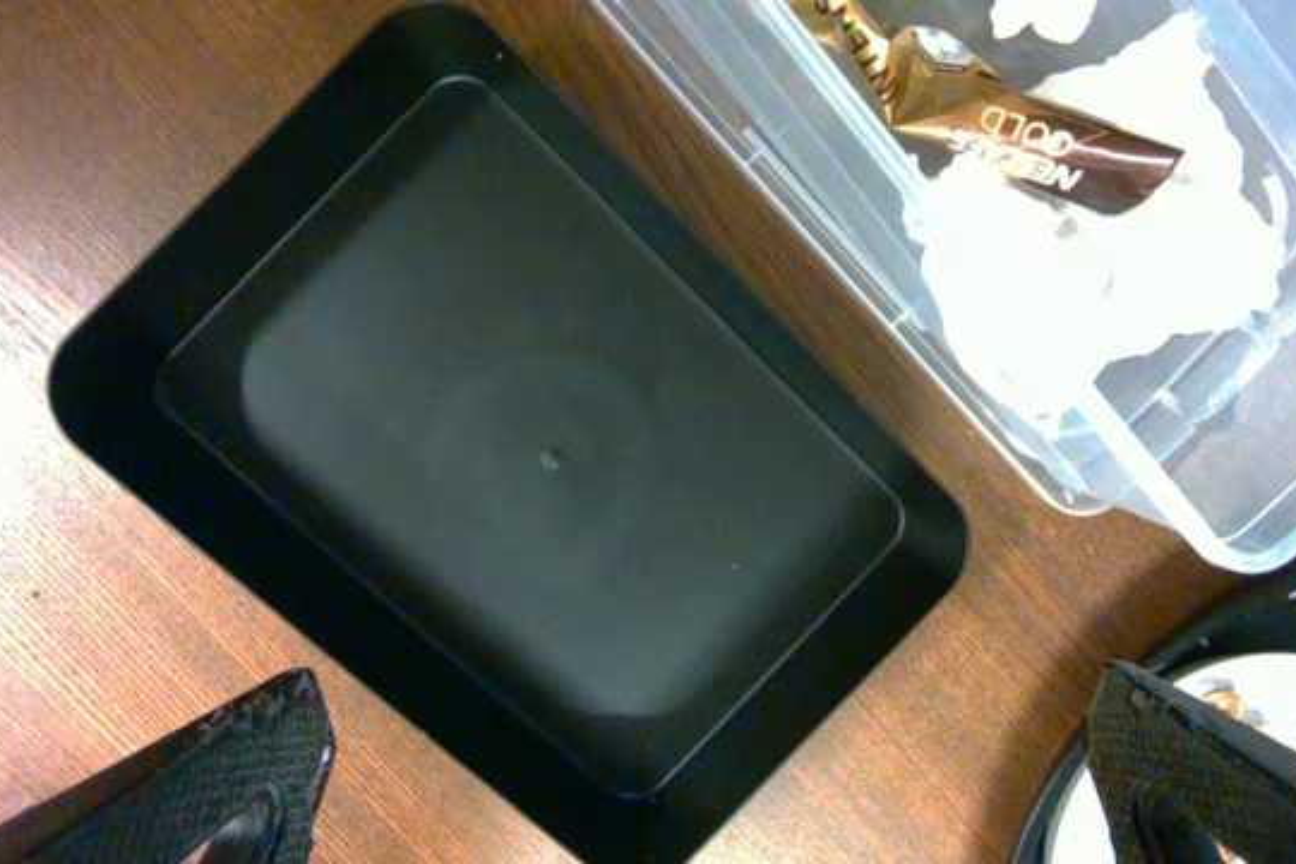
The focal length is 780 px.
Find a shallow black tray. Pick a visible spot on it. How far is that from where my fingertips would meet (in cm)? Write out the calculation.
Where the fingertips would meet: at (707, 710), depth ≈ 9.5 cm
Shallow black tray: at (433, 380), depth ≈ 29.1 cm
Ahead = object depth - fingertip depth = 29.1 - 9.5 = 19.6 cm
Right of the fingertips ≈ -10.4 cm
Down from the fingertips ≈ -5.4 cm
Distance = √(ahead² + right² + down²) = √(19.6² + (-10.4)² + (-5.4)²) = 22.8 cm
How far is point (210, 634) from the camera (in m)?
0.291
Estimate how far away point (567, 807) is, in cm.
29.6
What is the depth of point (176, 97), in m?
0.272
